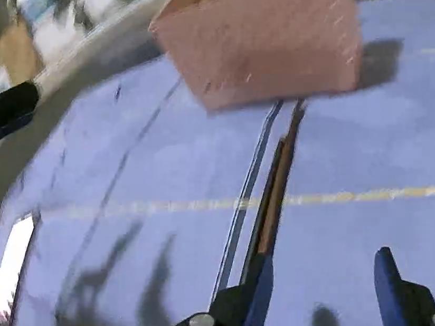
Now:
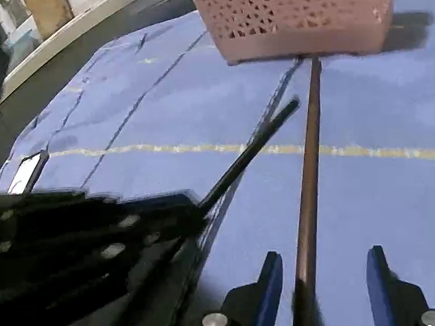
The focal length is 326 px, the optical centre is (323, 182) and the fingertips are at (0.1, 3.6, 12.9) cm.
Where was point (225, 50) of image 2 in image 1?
[204, 99]
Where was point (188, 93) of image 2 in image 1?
[173, 147]
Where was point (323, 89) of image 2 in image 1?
[303, 133]
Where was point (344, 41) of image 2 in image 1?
[319, 82]
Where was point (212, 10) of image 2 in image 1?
[187, 62]
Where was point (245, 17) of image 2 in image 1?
[220, 67]
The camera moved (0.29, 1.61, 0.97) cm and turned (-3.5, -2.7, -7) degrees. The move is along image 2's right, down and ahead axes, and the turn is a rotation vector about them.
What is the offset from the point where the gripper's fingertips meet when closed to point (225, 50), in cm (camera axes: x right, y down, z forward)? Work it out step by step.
In image 1: (204, 99)
Lens distortion: too large to triangulate
Depth by eye ~ 27.3 cm
Right of the camera ~ -9.0 cm
Down from the camera ~ -12.1 cm
From the fingertips = (right, down, depth) - fingertips = (-9.0, -12.1, 27.3) - (0.1, 3.6, 12.9) = (-9.1, -15.7, 14.4) cm
Would the fingertips close on that exact spot? no
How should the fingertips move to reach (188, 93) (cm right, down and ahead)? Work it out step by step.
In image 1: (173, 147)
Lens distortion: too large to triangulate
Depth by eye ~ 27.0 cm
Right of the camera ~ -12.3 cm
Down from the camera ~ -8.1 cm
From the fingertips = (right, down, depth) - fingertips = (-12.3, -8.1, 27.0) - (0.1, 3.6, 12.9) = (-12.4, -11.7, 14.1) cm
Would the fingertips close on that exact spot? no
